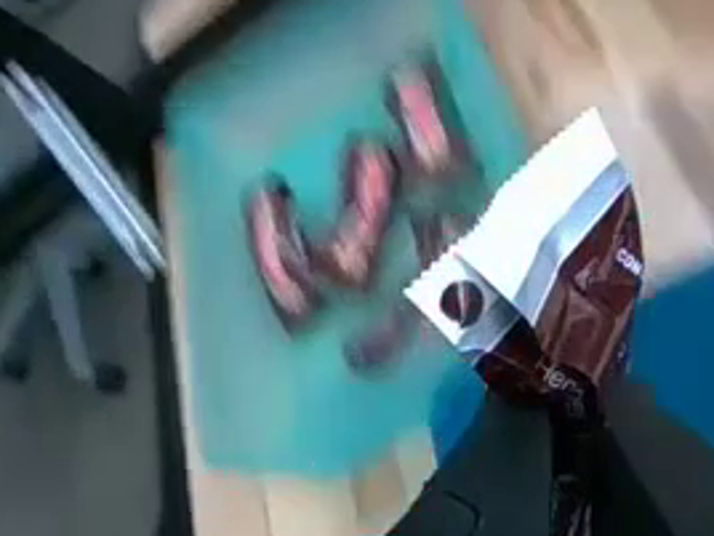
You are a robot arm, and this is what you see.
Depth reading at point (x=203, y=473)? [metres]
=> Roughly 0.499 m.
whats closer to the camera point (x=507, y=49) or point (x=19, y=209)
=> Point (x=507, y=49).
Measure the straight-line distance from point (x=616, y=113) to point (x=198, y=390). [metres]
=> Roughly 0.260 m.
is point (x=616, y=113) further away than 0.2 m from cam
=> Yes.
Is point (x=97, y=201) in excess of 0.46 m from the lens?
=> Yes.
